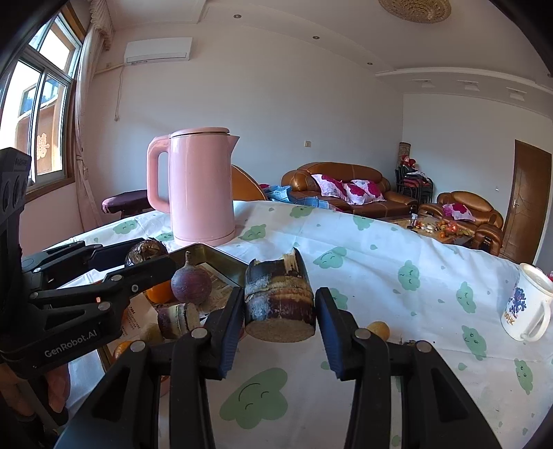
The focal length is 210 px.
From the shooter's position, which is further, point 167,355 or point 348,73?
point 348,73

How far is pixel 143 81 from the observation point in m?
1.525

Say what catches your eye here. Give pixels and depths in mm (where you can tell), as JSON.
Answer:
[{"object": "short dark sugarcane chunk", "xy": [280, 297], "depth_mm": 96}, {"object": "tray", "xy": [211, 254], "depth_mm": 302}, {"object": "small orange fruit", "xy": [378, 330]}, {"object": "purple round fruit", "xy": [191, 285], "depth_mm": 219}]

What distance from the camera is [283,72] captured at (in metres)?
2.229

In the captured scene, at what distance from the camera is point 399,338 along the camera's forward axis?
19.5cm

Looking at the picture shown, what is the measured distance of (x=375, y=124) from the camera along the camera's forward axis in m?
3.232

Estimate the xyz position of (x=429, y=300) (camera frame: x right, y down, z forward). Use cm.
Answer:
(23.0, 9.5, 25.5)

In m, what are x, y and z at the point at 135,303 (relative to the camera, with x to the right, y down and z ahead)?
(-0.187, 0.086, 0.221)

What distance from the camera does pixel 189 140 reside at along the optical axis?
326mm

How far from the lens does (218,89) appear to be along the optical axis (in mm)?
1997

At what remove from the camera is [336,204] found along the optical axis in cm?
209.6

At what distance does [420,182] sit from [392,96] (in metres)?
1.960

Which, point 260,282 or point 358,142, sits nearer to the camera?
point 260,282

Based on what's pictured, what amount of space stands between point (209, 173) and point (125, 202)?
1730mm

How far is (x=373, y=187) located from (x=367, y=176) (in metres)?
0.336

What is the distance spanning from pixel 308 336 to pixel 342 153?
345.2cm

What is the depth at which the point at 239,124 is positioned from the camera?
228.3 cm
